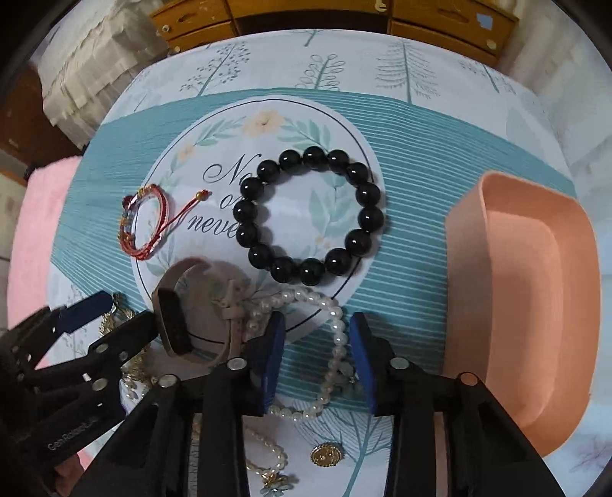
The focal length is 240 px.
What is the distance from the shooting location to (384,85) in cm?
14.2

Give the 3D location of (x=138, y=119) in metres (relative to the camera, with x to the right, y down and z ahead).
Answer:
(-0.207, -0.167, 0.175)

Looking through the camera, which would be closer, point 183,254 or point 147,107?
point 183,254

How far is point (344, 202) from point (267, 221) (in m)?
0.044

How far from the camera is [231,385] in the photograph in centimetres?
6.5

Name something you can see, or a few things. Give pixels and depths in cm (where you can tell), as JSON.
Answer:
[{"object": "peach tray", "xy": [536, 306]}, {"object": "gold round pendant", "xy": [327, 455], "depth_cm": 10.1}, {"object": "pearl necklace", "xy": [337, 332]}, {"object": "black bead bracelet", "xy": [312, 213]}]

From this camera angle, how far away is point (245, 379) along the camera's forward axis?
0.071 meters

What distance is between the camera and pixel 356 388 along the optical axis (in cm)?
10.8

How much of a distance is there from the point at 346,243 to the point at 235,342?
0.260 feet

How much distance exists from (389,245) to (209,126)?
0.535 ft

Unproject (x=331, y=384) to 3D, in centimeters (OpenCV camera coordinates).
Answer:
(0.8, 6.3, 11.0)

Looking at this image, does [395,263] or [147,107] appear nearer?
[395,263]

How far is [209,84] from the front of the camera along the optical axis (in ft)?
0.544

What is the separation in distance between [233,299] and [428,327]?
105mm

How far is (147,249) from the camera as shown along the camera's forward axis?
0.135 meters

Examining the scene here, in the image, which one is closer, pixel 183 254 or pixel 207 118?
pixel 183 254

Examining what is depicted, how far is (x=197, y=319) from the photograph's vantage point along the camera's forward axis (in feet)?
0.406

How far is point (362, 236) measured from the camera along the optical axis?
0.116 metres
